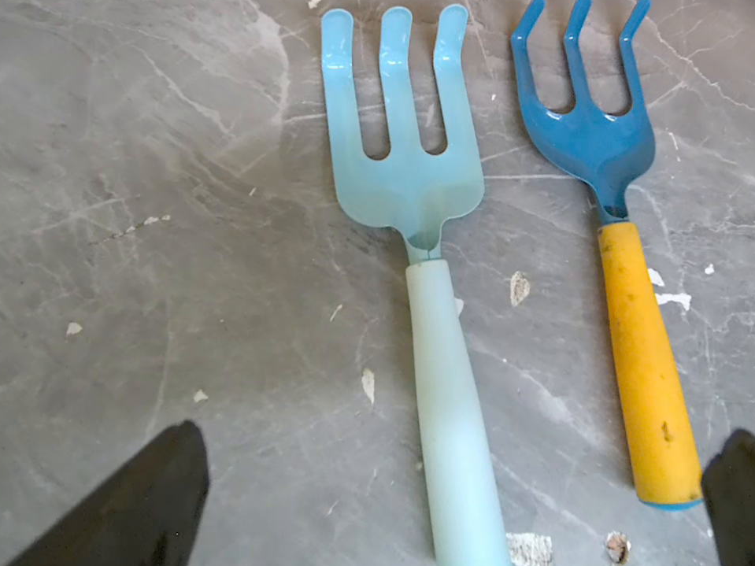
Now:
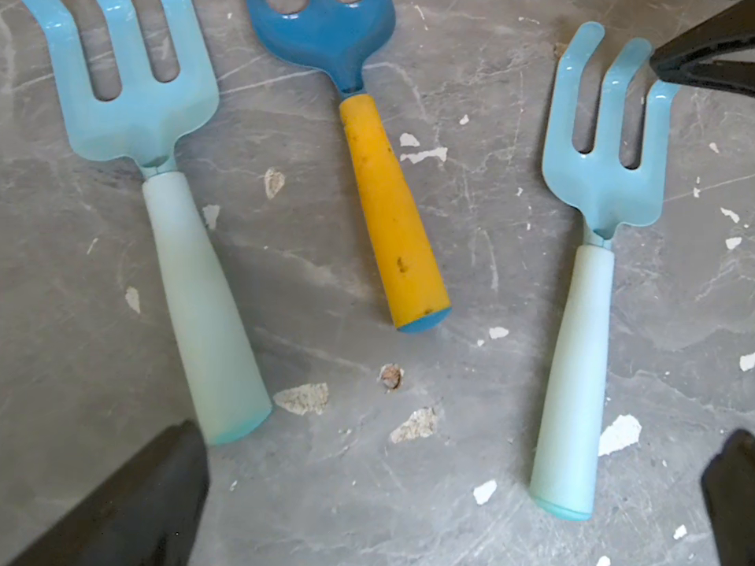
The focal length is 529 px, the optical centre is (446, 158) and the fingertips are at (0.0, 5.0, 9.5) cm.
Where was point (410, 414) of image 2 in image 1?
out of view
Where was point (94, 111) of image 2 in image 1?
[361, 167]
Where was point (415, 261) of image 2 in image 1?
[677, 431]
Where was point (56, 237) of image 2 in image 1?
[302, 293]
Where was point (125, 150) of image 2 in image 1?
[390, 220]
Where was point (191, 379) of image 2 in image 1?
[442, 514]
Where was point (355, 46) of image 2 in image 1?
[616, 164]
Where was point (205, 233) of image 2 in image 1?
[463, 339]
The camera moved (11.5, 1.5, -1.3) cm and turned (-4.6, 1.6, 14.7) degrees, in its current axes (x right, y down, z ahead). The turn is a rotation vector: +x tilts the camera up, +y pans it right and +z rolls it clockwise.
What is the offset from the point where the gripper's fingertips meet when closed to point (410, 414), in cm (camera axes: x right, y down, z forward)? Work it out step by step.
In image 1: out of view, so can't triangulate
Depth ≈ 22.4 cm
Right of the camera ≈ -1.5 cm
Down from the camera ≈ 10.2 cm
From the fingertips = (right, down, depth) − fingertips = (-1.5, 10.2, 22.4) − (0.0, 5.0, 9.5) = (-1.5, 5.2, 12.9) cm
If I closed now, would that point be between the fingertips? no
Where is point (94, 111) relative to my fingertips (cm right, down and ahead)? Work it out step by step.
In image 1: (361, 167)
Lens distortion: small
Without the rotation = (361, 167) rotated by (4.6, -1.6, -14.7) degrees = (346, 148)
Disparity in x = 346 − 94 = 252 px
Pixels from centre = 346 − 446 = -100 px
Depth = (focal length × move right − pixels from centre × move ahead) ÷ disparity = (529 × 11.5 − (-100) × (-1.3)) ÷ 252 = (6083.5 − 130) ÷ 252 = 5953.5 ÷ 252 = 23.6 cm
Right of the camera = (x − centre x) × depth ÷ focal length = (94 − 446) × 23.6 ÷ 529 = -15.7 cm
Down from the camera = (y − centre y) × depth ÷ focal length = (111 − 158) × 23.6 ÷ 529 = -2.1 cm
From the fingertips = (right, down, depth) − fingertips = (-15.7, -2.1, 23.6) − (0.0, 5.0, 9.5) = (-15.7, -7.1, 14.1) cm
If I closed now, would that point be between the fingertips? no
